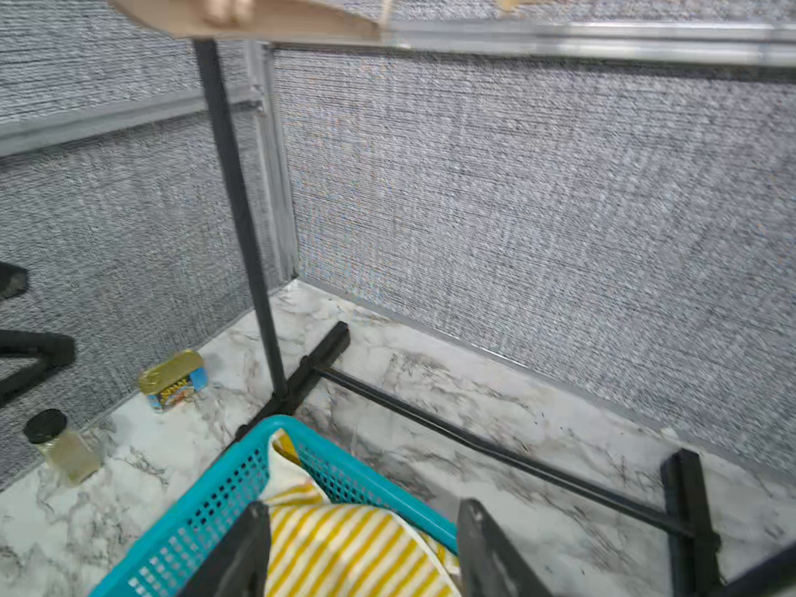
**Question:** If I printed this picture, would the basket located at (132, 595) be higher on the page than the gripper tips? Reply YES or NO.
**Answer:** NO

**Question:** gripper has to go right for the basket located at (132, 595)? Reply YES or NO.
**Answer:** NO

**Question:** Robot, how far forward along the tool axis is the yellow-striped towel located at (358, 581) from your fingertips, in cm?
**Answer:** 14.9 cm

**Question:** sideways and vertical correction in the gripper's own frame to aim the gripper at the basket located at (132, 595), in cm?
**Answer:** left: 22.8 cm, then down: 29.9 cm

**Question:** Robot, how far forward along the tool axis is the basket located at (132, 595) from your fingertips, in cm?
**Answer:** 14.1 cm

